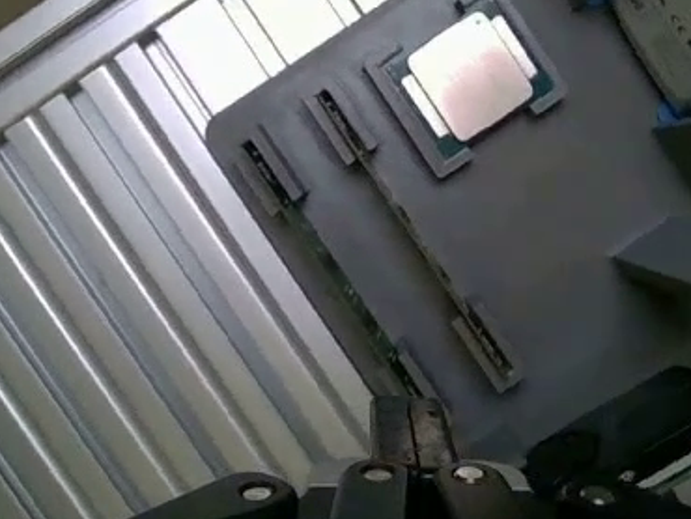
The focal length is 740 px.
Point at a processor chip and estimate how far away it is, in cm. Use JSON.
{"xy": [473, 75], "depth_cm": 29.7}
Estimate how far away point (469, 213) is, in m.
0.312
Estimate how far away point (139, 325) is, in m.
0.324
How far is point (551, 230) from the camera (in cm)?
31.2
